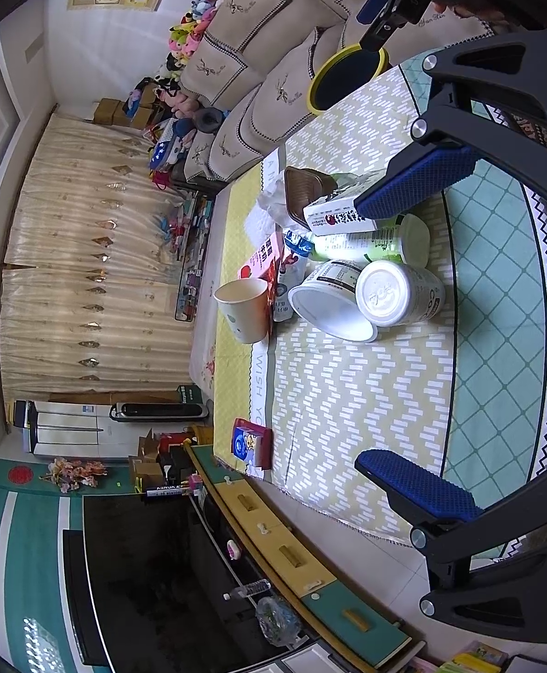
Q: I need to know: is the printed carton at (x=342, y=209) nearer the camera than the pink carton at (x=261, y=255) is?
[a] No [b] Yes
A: b
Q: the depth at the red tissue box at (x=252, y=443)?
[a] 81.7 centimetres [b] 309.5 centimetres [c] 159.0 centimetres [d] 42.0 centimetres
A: d
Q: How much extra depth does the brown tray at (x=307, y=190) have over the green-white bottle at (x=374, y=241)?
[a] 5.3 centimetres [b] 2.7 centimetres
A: a
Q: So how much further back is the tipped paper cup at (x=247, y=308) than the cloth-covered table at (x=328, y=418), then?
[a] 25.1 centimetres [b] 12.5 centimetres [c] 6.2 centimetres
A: c
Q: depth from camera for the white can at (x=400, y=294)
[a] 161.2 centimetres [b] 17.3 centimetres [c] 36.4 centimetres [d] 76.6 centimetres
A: b
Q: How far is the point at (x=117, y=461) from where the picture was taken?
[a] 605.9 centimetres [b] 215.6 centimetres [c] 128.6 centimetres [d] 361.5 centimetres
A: b
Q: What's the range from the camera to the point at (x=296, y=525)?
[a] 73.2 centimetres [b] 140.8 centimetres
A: b
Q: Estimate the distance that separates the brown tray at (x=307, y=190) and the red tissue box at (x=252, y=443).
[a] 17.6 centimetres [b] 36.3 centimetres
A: b
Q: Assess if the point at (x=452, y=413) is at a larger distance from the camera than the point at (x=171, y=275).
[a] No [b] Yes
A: a
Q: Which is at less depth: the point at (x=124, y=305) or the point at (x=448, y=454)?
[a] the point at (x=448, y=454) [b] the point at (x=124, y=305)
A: a
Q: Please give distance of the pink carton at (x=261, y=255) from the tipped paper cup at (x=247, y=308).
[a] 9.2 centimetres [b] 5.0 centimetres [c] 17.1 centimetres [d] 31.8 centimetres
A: a
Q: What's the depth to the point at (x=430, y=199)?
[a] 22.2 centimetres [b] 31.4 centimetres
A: a
